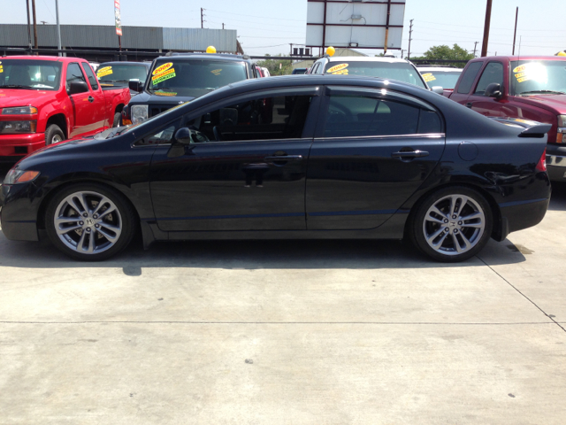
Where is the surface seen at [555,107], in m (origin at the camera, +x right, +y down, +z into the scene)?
(3.44, -1.32, 7.04)

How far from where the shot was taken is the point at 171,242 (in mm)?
5363

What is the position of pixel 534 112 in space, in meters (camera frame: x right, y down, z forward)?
(3.27, -1.31, 7.27)

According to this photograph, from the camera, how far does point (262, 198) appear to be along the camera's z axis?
182 inches

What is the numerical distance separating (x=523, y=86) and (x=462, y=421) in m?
6.62

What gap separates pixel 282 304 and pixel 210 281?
72cm

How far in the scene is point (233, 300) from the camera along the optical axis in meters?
4.02

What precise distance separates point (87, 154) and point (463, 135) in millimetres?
3162

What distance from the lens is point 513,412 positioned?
273cm

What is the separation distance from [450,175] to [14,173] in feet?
12.1

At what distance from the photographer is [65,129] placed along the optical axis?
884 cm

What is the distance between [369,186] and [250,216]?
102 centimetres

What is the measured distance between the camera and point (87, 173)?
4.61 metres

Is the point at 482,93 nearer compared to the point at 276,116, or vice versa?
the point at 276,116

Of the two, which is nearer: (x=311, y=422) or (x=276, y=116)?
(x=311, y=422)

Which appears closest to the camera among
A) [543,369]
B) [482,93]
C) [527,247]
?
[543,369]

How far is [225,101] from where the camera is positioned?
468cm

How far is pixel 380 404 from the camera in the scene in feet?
9.14

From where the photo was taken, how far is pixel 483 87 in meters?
8.80

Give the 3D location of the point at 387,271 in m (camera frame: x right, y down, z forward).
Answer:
(0.88, 0.49, 4.68)

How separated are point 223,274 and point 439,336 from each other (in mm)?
1806

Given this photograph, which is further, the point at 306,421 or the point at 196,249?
the point at 196,249

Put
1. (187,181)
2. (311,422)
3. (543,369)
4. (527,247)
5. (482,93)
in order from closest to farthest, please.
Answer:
(311,422) → (543,369) → (187,181) → (527,247) → (482,93)
